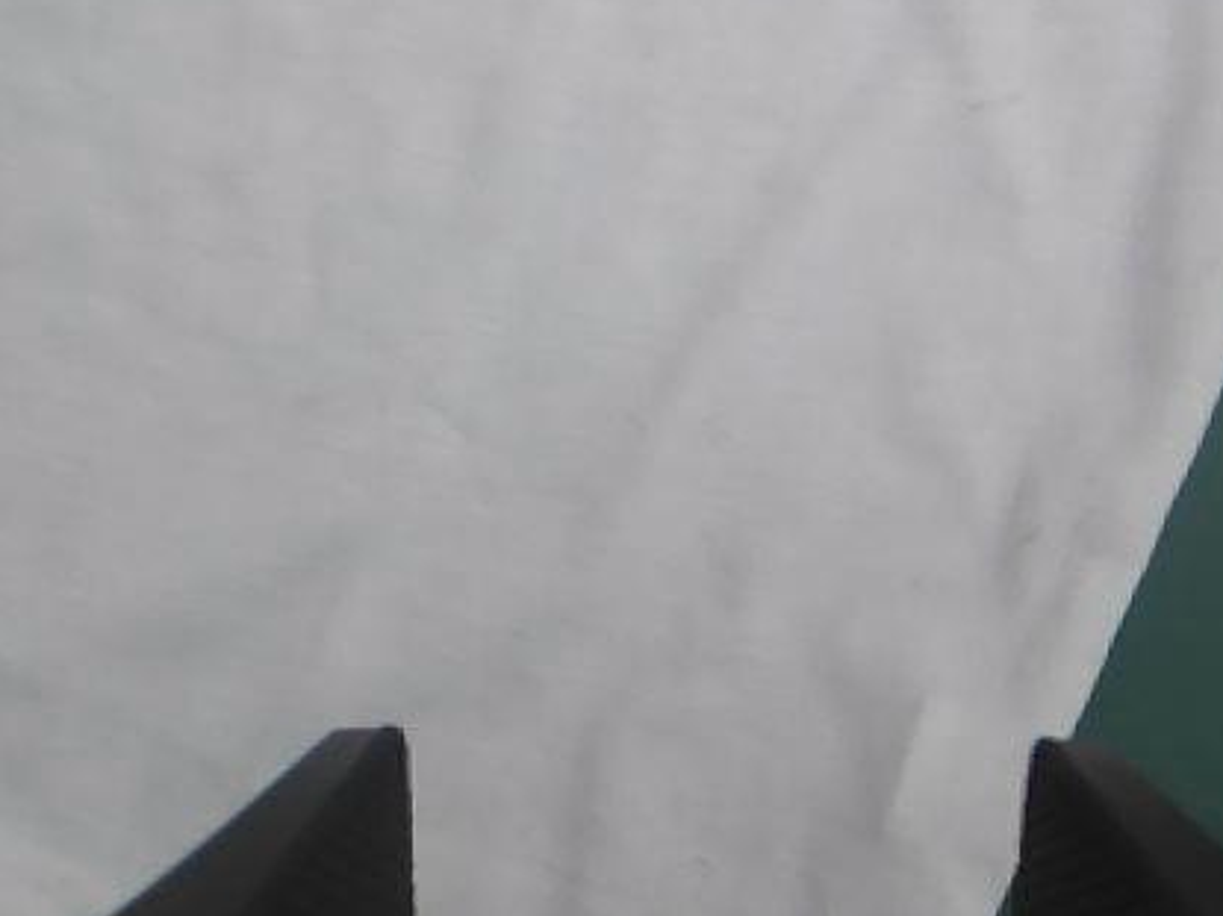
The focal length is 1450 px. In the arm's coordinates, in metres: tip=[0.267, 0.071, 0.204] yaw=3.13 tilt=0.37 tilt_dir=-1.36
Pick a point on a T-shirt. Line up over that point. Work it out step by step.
T-shirt: at (587, 301)
Going straight down, the gripper lands at: (763, 650)
Error right in the picture ≈ -0.031 m
Error up in the picture ≈ 0.057 m
Picture right, in the arm's axes = (cos(yaw), sin(yaw)) = (cos(3.13), sin(3.13)) = (-1.000, 0.012)
Picture up, in the arm's axes = (-sin(yaw), cos(yaw)) = (-0.012, -1.000)
Move = error right * picture right + error up * picture up = -0.031 * (-1.000, 0.012) + 0.057 * (-0.012, -1.000) = (0.030, -0.057) m
Goal = tip + move = (0.267, 0.071) + (0.030, -0.057) = (0.297, 0.014) m
Length of the move = sqrt(0.030^2 + (-0.057)^2) = 0.064 m
Lined up before the move (within 0.02 m)? 0.064 >= 0.02, so no
